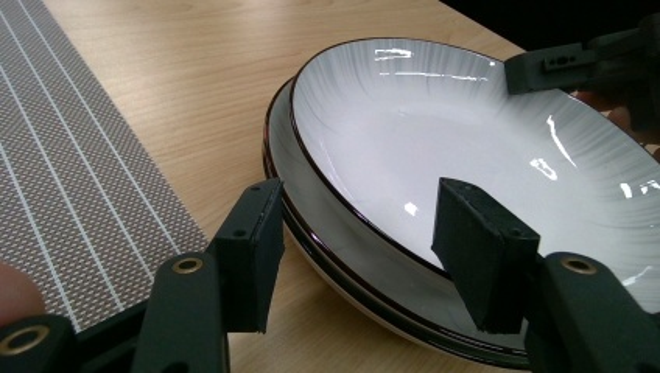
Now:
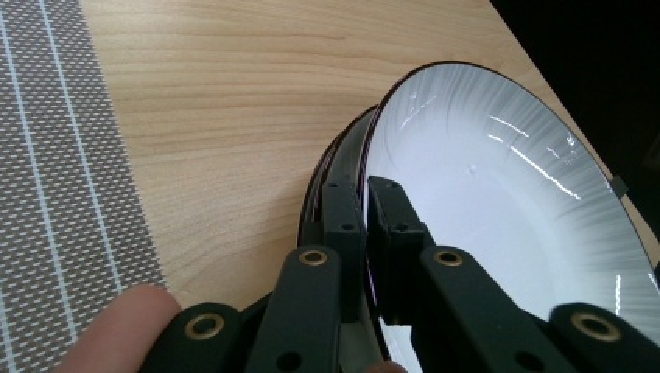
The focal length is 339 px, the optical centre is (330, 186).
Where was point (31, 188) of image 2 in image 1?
[97, 193]
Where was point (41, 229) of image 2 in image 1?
[109, 214]
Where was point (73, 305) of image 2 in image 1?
[142, 254]
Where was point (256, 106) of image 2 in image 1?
[240, 113]
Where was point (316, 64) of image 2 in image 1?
[281, 75]
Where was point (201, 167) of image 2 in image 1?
[209, 158]
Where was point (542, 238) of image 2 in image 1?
[513, 137]
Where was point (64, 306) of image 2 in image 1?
[136, 256]
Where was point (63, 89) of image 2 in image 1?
[101, 133]
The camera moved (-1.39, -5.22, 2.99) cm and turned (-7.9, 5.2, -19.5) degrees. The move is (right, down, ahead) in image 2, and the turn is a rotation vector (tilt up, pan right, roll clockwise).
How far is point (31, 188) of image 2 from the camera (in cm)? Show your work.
Same point in image 1: (97, 193)
Lens distortion: small
Without the rotation = (97, 193) rotated by (7.9, -5.2, 19.5) degrees = (63, 54)
Shift in y = 54 - 188 = -134 px
Pixels from centre = 54 - 186 = -132 px
Depth = (focal length × move down - pixels from centre × move ahead) / shift = (339 × (-5.22) - (-132) × 2.99) / (-134) = (-1769.58 - (-394.68)) / (-134) = -1374.9 / (-134) = 10.3 cm
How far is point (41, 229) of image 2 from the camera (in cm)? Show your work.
Same point in image 1: (109, 214)
Lens distortion: small
Without the rotation = (109, 214) rotated by (7.9, -5.2, 19.5) degrees = (71, 81)
Shift in y = 81 - 229 = -148 px
Pixels from centre = 81 - 186 = -105 px
Depth = (focal length × move down - pixels from centre × move ahead) / shift = (339 × (-5.22) - (-105) × 2.99) / (-148) = (-1769.58 - (-313.95)) / (-148) = -1455.63 / (-148) = 9.8 cm
